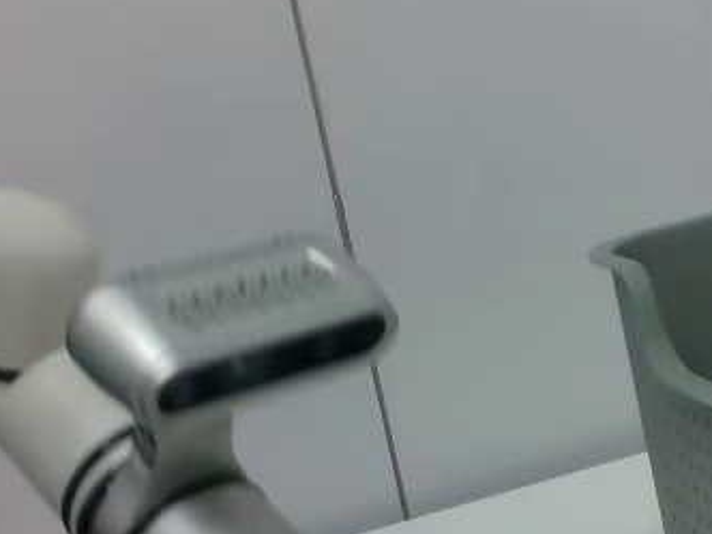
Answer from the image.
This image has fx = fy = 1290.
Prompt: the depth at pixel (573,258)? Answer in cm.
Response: 85.6 centimeters.

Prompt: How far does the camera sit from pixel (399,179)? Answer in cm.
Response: 82.9 centimeters.

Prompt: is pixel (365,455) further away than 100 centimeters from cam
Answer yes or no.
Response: No.

